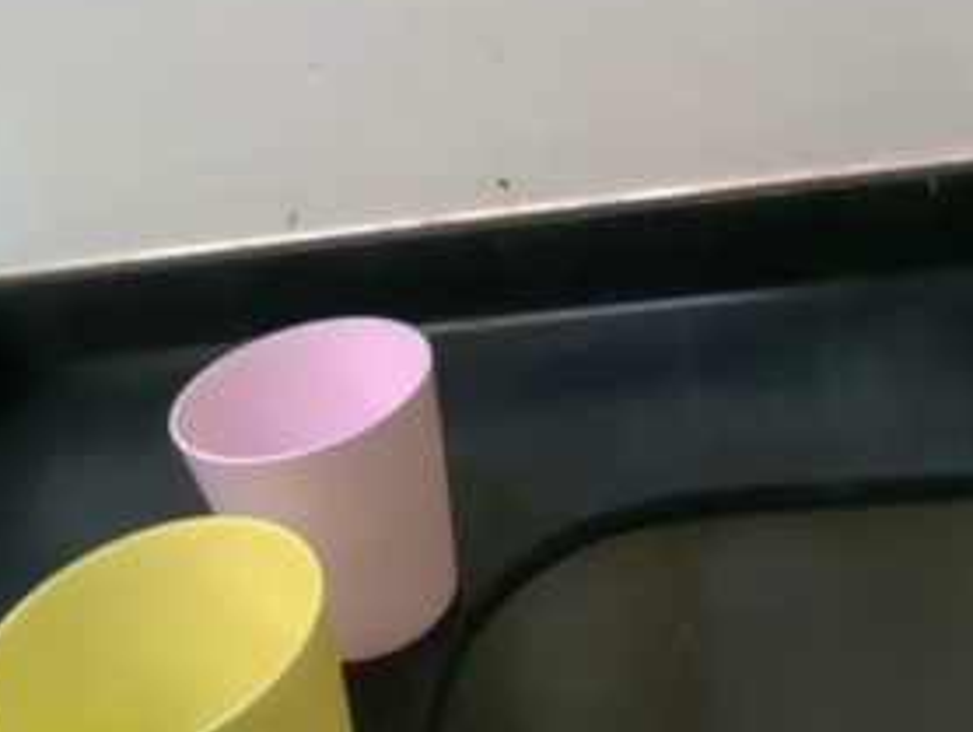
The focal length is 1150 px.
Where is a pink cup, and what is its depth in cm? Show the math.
Pixel: (271, 425)
Edge pixels: (213, 505), (445, 478)
Apparent size = √((445 − 213)² + (505 − 478)²) = 234 px
True size ≈ 6.6 cm
Distance from the camera = focal length × true size ÷ apparent size = 1150 × 6.6 ÷ 234 = 32.4 cm
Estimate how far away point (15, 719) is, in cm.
24.3
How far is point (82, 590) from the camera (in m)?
0.268
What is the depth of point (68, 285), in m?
0.543
